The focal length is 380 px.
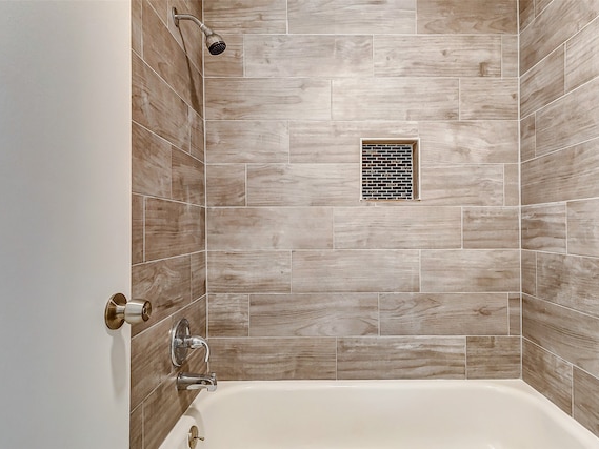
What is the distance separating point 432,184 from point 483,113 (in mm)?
423

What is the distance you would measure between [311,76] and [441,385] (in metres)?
1.57

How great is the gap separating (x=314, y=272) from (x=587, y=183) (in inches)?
44.6

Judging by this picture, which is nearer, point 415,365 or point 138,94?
point 138,94

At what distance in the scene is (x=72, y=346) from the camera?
25.9 inches

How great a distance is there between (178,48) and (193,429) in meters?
1.46

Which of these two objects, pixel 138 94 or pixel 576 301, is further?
pixel 576 301

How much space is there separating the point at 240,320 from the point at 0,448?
4.36ft

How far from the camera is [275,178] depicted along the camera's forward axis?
181cm

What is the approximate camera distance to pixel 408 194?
1.83m

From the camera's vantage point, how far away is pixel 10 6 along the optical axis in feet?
1.73

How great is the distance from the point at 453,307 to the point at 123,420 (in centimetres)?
146

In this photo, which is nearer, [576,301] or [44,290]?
[44,290]

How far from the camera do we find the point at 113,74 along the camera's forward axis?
81 centimetres

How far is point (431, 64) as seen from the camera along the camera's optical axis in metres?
1.80

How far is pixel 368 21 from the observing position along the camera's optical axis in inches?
70.8

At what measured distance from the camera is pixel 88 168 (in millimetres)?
718

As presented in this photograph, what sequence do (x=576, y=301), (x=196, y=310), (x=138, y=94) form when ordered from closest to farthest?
(x=138, y=94)
(x=576, y=301)
(x=196, y=310)

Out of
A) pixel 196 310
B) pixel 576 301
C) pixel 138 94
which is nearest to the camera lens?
pixel 138 94

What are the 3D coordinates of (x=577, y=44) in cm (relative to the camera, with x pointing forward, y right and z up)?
(137, 102, 66)

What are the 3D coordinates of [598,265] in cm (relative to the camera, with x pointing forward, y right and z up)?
(126, 101, -14)

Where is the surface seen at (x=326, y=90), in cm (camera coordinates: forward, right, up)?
(181, 13, 64)

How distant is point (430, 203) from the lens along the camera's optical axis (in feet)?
5.86
